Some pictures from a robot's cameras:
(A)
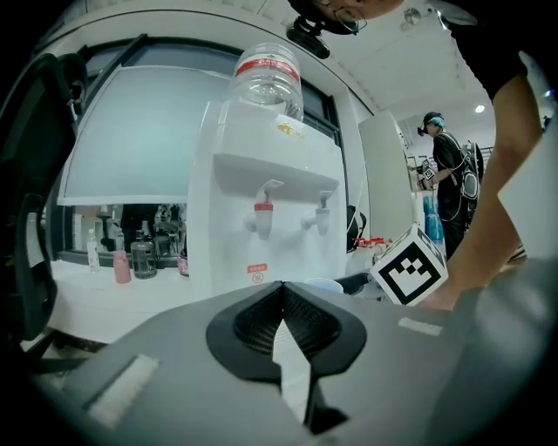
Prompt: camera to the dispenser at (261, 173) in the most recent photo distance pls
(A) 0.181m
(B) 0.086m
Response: (A)

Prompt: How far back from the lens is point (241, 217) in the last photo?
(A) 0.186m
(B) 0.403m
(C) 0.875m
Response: (A)

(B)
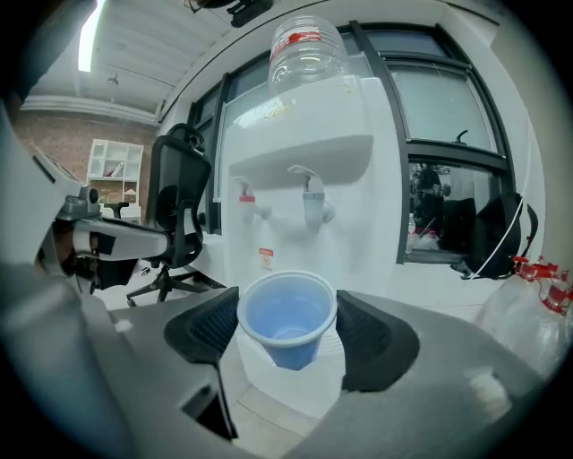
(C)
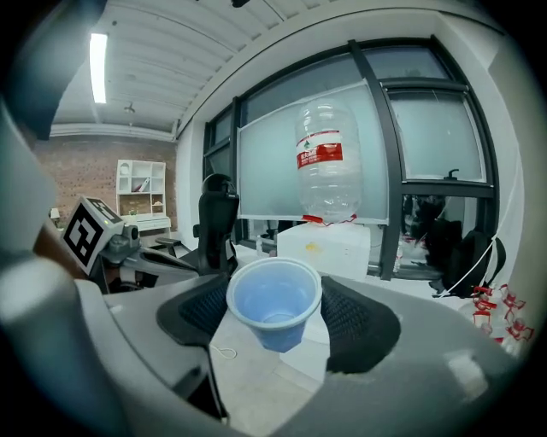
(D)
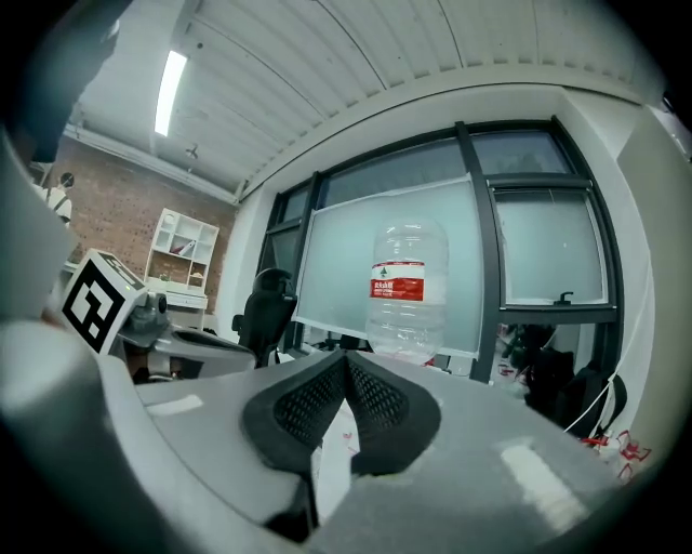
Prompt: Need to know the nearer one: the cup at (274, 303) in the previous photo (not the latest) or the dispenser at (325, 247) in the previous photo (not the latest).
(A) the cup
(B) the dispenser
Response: (A)

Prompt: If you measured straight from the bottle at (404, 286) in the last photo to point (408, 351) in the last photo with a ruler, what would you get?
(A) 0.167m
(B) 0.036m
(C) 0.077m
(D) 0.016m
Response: (A)

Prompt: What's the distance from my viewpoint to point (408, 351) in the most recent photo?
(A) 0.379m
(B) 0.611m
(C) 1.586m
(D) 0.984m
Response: (A)

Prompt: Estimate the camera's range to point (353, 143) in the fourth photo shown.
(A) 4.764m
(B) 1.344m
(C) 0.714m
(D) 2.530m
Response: (B)

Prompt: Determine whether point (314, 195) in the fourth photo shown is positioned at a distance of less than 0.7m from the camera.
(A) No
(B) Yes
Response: (A)

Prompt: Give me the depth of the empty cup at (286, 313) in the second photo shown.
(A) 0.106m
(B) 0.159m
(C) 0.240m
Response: (A)

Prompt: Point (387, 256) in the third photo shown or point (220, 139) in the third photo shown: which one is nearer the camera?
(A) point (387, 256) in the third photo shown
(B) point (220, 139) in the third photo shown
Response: (A)

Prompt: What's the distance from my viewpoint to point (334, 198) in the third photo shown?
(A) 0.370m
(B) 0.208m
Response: (A)

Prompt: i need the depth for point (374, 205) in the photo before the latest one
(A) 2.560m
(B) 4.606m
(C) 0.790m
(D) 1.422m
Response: (C)

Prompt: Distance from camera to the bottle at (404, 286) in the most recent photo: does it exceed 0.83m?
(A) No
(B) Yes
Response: (A)

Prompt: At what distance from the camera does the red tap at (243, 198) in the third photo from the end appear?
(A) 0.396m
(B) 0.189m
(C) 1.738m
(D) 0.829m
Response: (B)

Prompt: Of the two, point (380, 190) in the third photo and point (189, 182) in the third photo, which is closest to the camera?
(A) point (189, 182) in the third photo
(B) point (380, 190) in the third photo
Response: (B)

